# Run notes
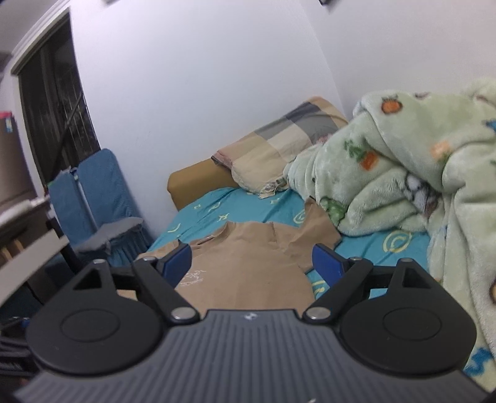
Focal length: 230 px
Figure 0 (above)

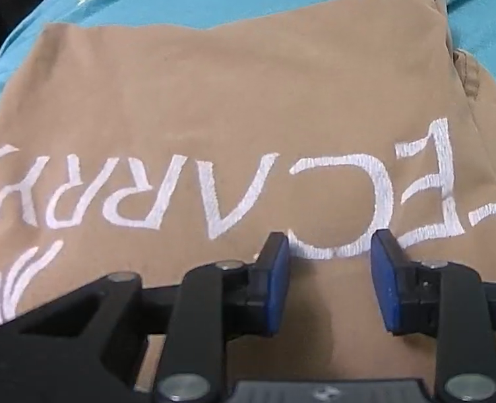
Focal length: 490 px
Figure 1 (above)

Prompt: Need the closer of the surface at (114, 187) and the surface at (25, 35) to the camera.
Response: surface at (114, 187)

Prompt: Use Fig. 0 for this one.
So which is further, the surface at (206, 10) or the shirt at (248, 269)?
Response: surface at (206, 10)

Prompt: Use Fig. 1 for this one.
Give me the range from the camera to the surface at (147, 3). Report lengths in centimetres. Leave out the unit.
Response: 37.2

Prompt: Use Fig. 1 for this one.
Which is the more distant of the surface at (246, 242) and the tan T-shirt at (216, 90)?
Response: tan T-shirt at (216, 90)

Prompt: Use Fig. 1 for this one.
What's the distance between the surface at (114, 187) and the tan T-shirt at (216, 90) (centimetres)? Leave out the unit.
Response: 6.4

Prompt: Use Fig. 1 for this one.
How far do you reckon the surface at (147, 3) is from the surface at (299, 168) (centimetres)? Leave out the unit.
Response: 26.2

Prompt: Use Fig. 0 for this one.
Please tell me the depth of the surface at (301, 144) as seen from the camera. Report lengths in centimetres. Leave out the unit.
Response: 103.2

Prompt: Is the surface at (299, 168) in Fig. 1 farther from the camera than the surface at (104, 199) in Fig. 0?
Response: nope

